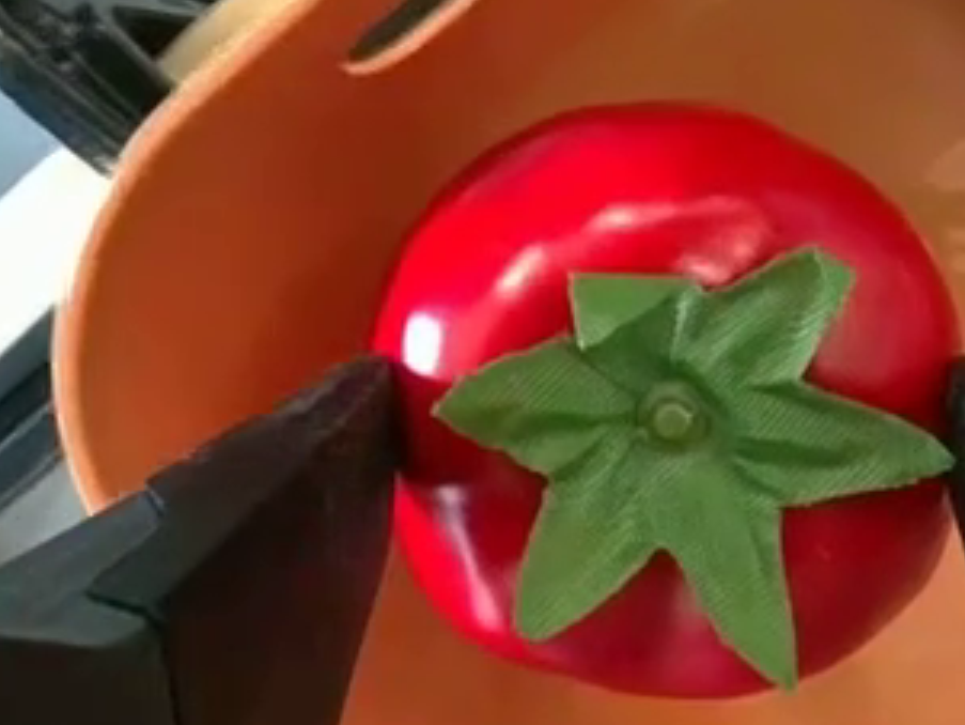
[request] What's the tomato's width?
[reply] 52 mm
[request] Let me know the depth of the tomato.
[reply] 90 mm
